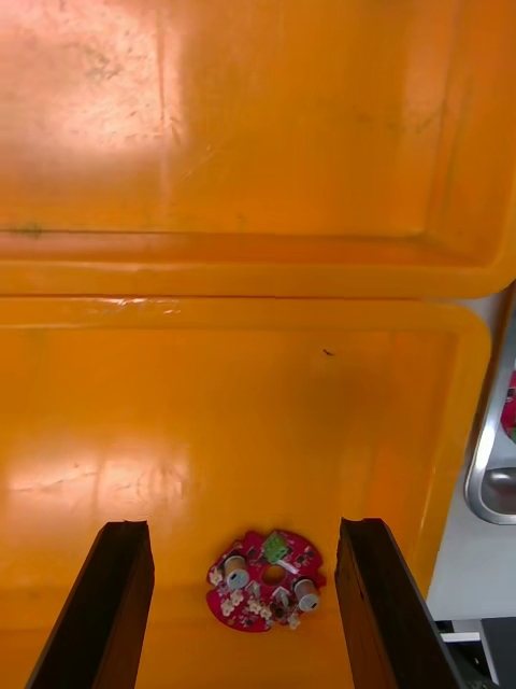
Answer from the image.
Tell me the distance from the camera to point (61, 155). (Unit: centimetres)
Answer:
~22.2cm.
Tell me the distance from the camera to point (333, 498). (Unit: centimetres)
Answer:
~30.9cm.
Tell me the distance from the camera to point (268, 351). (Unit: centimetres)
Answer:
~26.6cm.
Tell me the distance from the camera to point (108, 335). (Unit: centimetres)
Answer:
~25.5cm.
Tell me the distance from the camera to point (154, 59). (Unit: centimetres)
Answer:
~21.0cm.
Tell me the distance from the camera to point (143, 408). (Unit: centimetres)
Answer:
~27.3cm.
What's the length of the vector from point (333, 498) to point (404, 247)? (Unit: centimetres)
Answer:
~18.7cm.
